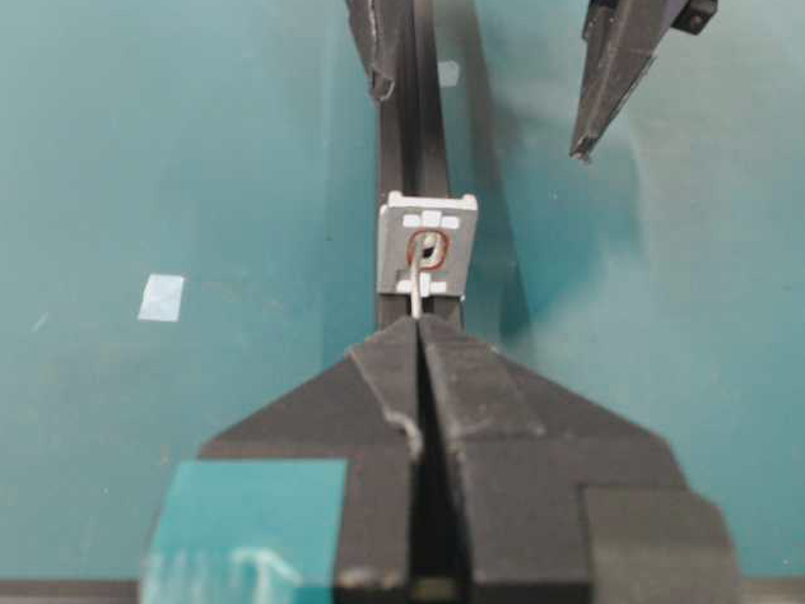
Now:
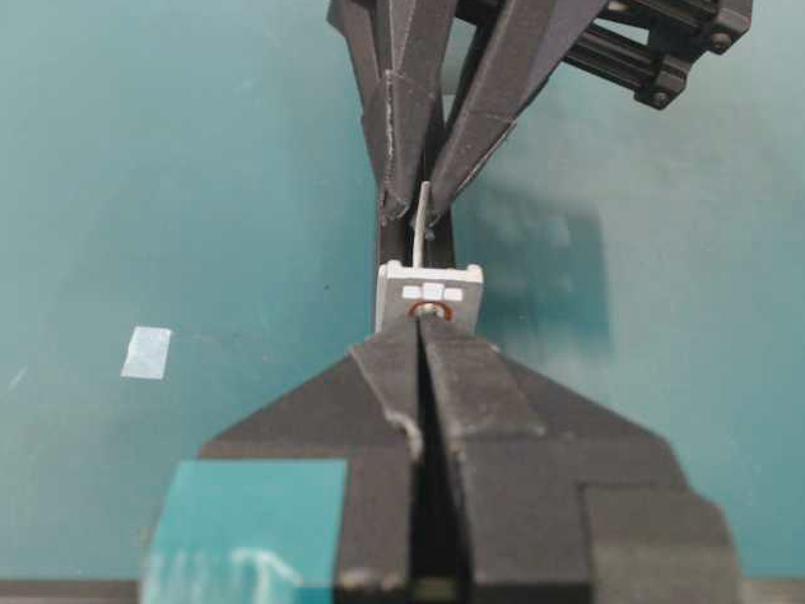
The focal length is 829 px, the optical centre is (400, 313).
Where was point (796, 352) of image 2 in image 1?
[775, 289]
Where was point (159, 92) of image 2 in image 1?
[162, 60]
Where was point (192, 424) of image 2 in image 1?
[207, 361]
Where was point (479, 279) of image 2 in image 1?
[474, 207]
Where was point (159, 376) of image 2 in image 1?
[174, 318]
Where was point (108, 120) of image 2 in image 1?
[114, 86]
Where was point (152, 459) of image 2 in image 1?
[170, 392]
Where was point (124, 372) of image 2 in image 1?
[140, 315]
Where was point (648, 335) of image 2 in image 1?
[635, 276]
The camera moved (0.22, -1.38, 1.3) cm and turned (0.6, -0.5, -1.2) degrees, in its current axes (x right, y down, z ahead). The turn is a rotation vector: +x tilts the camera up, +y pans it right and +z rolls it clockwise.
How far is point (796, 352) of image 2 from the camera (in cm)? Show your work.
In image 1: (775, 289)
Lens distortion: small
With the camera's turn undone = (775, 289) rotated by (-0.6, 0.5, 1.2) degrees = (784, 306)
Shift in y = 306 - 352 = -46 px
Pixels from centre = 306 - 313 = -7 px
Depth = (focal length * move down - pixels from centre * move ahead) / shift = (829 * (-1.38) - (-7) * 1.3) / (-46) = (-1144.02 - (-9.1)) / (-46) = -1134.92 / (-46) = 24.7 cm
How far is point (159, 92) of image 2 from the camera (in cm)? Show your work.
In image 1: (162, 60)
Lens distortion: small
With the camera's turn undone = (162, 60) rotated by (-0.6, 0.5, 1.2) degrees = (176, 65)
Shift in y = 65 - 92 = -27 px
Pixels from centre = 65 - 313 = -248 px
Depth = (focal length * move down - pixels from centre * move ahead) / shift = (829 * (-1.38) - (-248) * 1.3) / (-27) = (-1144.02 - (-322.4)) / (-27) = -821.62 / (-27) = 30.4 cm
